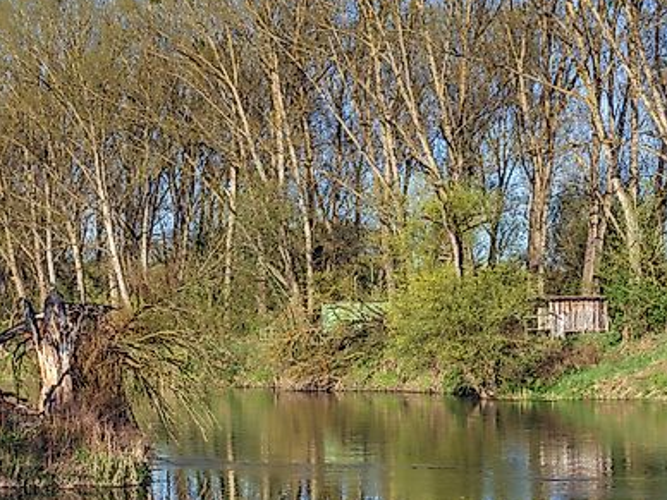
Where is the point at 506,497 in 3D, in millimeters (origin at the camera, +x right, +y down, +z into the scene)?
(2364, 3388, 20777)

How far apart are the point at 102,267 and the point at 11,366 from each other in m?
43.1

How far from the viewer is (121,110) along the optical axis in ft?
194

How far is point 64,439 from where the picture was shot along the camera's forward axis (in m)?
21.9

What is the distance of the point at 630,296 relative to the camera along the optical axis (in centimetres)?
4571

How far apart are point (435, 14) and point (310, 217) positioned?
921 centimetres

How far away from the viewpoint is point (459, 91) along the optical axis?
177 ft

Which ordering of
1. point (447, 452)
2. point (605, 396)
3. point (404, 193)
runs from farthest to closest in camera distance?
point (404, 193)
point (605, 396)
point (447, 452)

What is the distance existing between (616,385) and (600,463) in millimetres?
17511

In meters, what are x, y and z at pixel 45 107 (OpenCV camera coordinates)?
(-11.28, -5.58, 59.82)

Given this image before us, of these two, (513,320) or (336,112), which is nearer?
(513,320)

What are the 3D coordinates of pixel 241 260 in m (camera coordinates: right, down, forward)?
(-3.42, 0.39, 56.65)

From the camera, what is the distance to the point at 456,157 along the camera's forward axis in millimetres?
52639

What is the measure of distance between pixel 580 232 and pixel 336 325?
43.1 ft

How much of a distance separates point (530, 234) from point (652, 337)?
10138mm

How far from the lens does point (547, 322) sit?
47099 mm

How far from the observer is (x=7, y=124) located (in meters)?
60.6

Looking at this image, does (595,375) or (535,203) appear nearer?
(595,375)

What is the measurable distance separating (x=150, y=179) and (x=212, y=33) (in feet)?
37.8

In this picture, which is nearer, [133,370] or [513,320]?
[133,370]

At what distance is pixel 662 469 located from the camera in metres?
23.8

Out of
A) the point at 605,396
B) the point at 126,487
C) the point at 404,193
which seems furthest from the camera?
the point at 404,193

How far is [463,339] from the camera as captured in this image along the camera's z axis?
43969 millimetres
